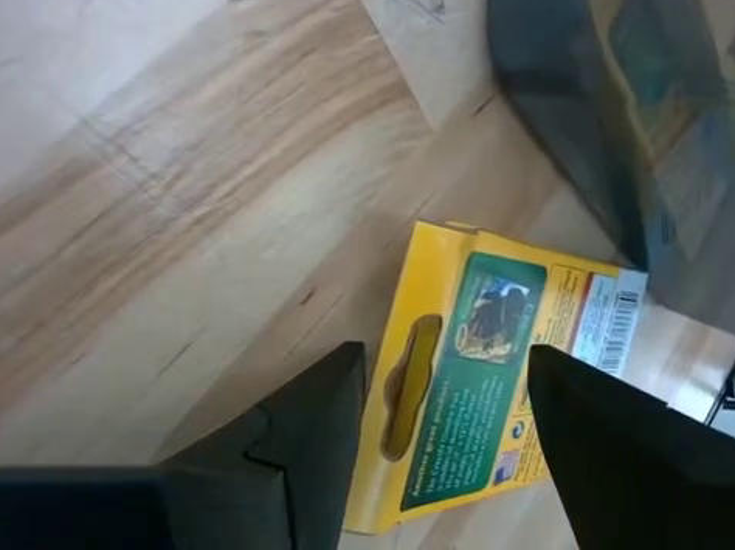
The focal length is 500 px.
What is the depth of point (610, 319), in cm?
15.1
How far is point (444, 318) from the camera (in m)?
0.109
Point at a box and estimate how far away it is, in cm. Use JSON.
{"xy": [496, 295], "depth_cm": 11.5}
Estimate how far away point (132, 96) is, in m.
0.073
